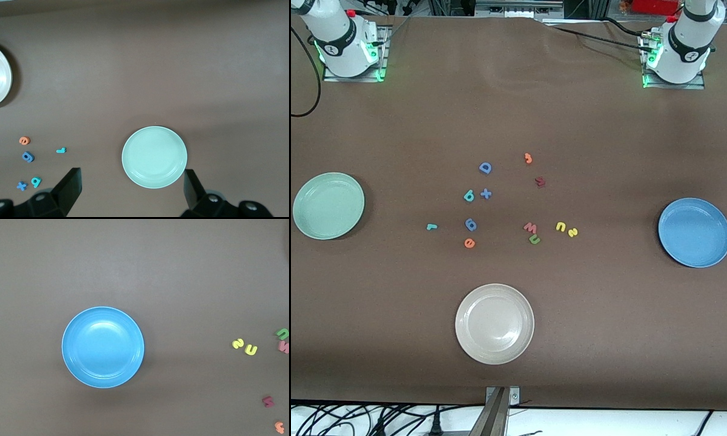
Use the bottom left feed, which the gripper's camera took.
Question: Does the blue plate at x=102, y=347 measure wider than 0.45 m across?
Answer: no

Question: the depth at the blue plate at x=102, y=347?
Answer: 0.572 m

